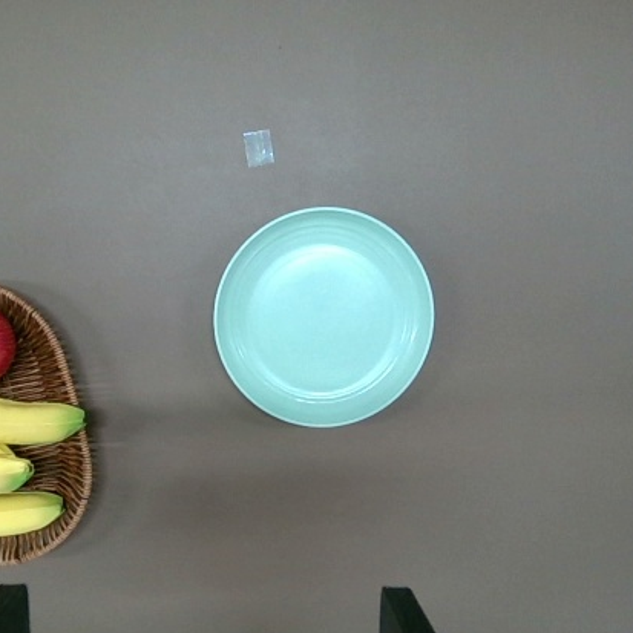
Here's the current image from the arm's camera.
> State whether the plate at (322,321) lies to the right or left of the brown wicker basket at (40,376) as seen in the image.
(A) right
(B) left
(A) right
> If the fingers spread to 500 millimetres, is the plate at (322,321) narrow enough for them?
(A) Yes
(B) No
(A) Yes
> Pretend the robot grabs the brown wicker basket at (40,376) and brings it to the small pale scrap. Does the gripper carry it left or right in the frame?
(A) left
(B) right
(B) right
